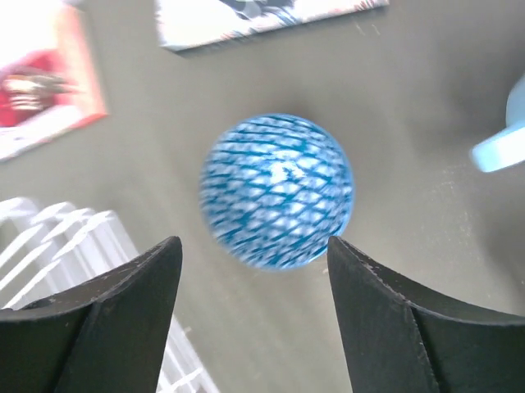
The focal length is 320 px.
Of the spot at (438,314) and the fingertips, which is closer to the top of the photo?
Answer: The fingertips are nearer the top of the photo than the spot at (438,314).
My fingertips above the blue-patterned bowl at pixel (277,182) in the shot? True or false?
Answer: False.
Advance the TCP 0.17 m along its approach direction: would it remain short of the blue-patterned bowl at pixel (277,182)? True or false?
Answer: false
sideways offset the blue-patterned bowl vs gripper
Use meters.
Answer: Probably 0.014 m right.
